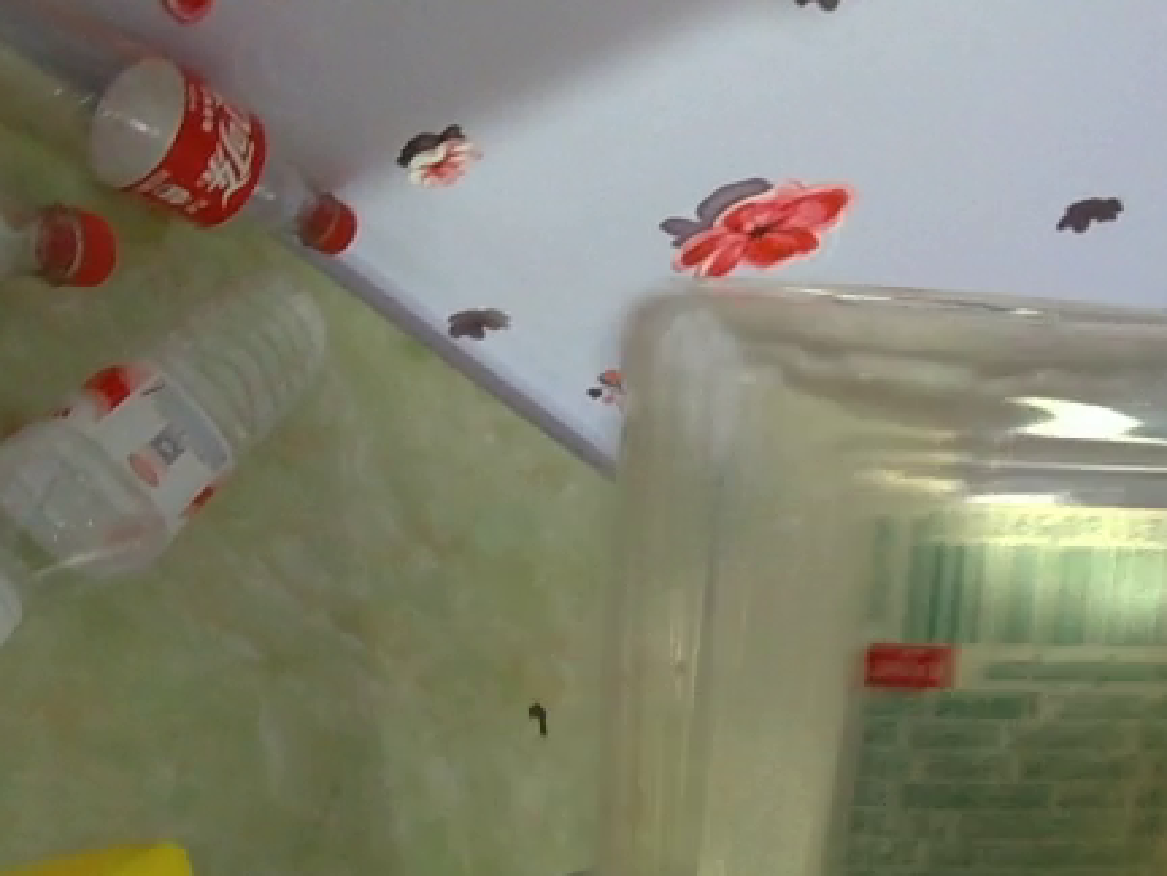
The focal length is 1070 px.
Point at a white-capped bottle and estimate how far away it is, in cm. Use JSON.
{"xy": [85, 496], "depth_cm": 37.2}
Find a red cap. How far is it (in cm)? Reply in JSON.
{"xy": [74, 239], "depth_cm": 40.9}
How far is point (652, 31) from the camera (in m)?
0.530
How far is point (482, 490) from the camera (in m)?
0.690
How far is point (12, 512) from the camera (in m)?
0.382
